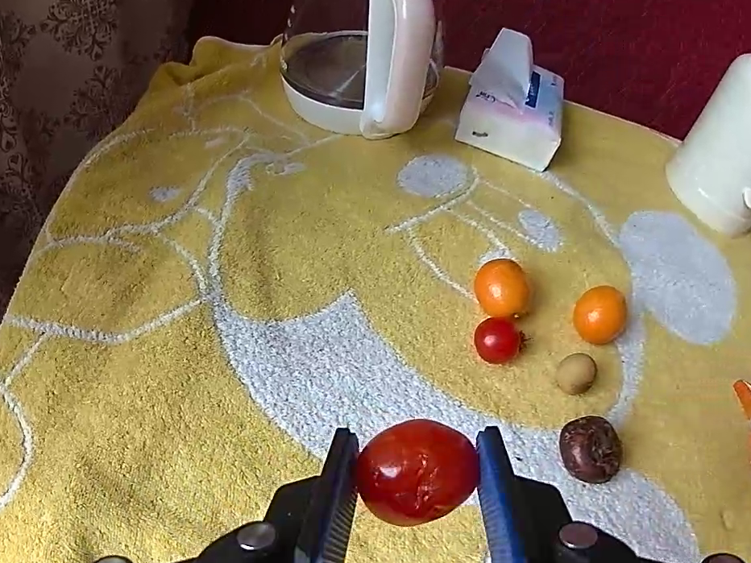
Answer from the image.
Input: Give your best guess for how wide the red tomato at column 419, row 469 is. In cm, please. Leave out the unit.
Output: 2.9
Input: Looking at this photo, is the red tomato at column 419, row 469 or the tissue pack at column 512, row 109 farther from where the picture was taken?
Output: tissue pack
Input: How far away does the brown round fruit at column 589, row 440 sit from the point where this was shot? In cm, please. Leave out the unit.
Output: 27.0
